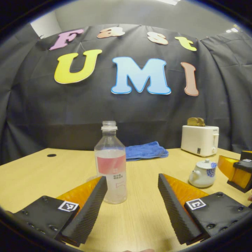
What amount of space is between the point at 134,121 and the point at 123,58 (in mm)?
487

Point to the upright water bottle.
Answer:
(111, 164)

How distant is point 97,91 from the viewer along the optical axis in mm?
633

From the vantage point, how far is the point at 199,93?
0.65 metres

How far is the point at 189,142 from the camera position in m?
0.55

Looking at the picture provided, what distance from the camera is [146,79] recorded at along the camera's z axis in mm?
627

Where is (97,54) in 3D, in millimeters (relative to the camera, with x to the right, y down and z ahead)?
(-205, -580, 623)

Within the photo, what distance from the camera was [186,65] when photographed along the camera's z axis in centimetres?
64.5

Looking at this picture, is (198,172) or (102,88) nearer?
(198,172)

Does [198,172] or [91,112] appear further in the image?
[91,112]

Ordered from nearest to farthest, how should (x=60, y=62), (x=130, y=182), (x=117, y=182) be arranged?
1. (x=117, y=182)
2. (x=130, y=182)
3. (x=60, y=62)

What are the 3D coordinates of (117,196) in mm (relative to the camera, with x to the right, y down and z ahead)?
(-19, 172, 196)

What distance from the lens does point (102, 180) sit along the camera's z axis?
0.13m

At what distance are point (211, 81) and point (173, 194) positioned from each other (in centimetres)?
99.4

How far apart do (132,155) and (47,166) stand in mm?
402

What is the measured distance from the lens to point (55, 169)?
359 mm

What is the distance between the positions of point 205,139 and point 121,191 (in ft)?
1.52

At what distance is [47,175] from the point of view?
29.7 cm
